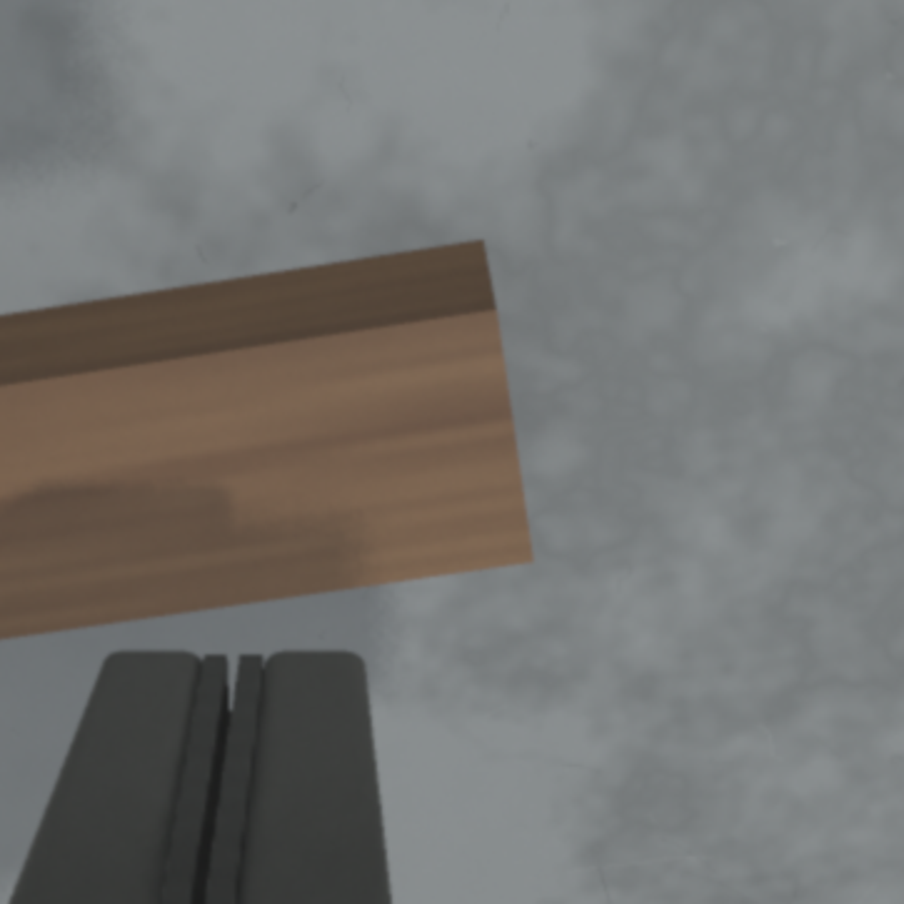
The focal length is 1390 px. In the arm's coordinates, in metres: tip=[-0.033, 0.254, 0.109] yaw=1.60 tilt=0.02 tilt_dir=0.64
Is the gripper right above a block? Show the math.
Block: at (156, 453)
Where the gripper would land: (269, 492)
Error right in the picture ≈ -0.011 m
Error up in the picture ≈ 0.004 m
Picture right, in the arm's axes = (cos(yaw), sin(yaw)) = (cos(1.60), sin(1.60)) = (-0.029, 1.000)
Picture up, in the arm's axes = (-sin(yaw), cos(yaw)) = (-1.000, -0.029)
Move = error right · picture right + error up · picture up = -0.011 · (-0.029, 1.000) + 0.004 · (-1.000, -0.029) = (-0.004, -0.011) m
Goal = tip + move = (-0.033, 0.254) + (-0.004, -0.011) = (-0.037, 0.243) m
Length of the move = √((-0.004)² + (-0.011)²) = 0.012 m
Lined up (within 0.02 m)? 0.012 < 0.02, so yes
